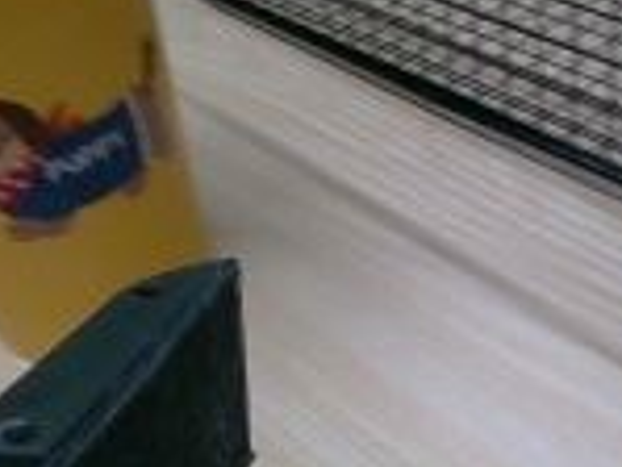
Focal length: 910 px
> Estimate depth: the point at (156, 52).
Maybe 8.7 inches.
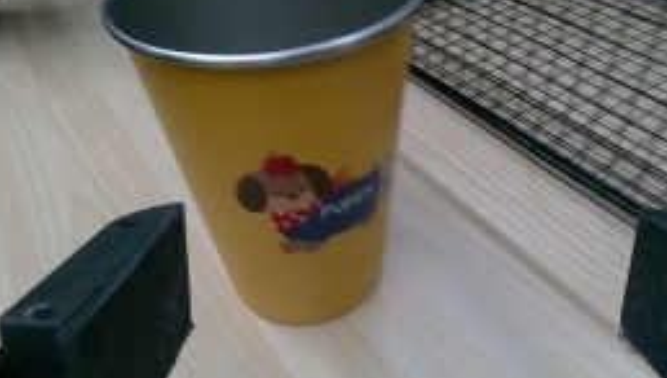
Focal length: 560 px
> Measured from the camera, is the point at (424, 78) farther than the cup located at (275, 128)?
Yes
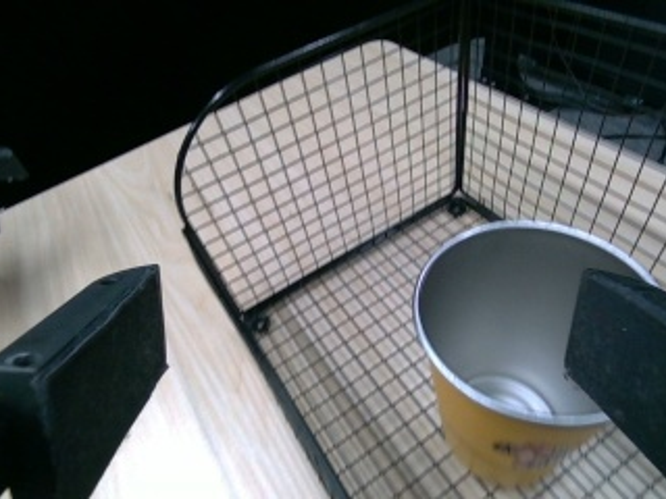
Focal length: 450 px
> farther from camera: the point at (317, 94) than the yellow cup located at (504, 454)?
Yes
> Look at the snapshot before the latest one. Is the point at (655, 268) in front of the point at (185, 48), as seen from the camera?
Yes
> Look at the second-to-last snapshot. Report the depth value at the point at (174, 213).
3.6 inches or so.
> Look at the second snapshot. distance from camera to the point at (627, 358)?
That's 7.3 inches.
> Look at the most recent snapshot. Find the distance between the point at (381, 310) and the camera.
Around 12.3 inches.
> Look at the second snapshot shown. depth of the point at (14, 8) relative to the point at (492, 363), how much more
About 10.0 inches further away.
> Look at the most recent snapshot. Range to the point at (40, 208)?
About 18.4 inches.
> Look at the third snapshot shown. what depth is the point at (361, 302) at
Depth: 12.6 inches.
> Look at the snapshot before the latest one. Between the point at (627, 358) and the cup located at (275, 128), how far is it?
That's roughly 5.6 inches.
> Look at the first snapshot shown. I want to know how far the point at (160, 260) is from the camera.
9.4 inches from the camera.
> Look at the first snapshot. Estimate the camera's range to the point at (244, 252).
Maybe 10.7 inches.
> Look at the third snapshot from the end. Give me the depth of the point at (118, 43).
Its depth is about 8.1 inches.
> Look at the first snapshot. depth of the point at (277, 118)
12.8 inches from the camera.
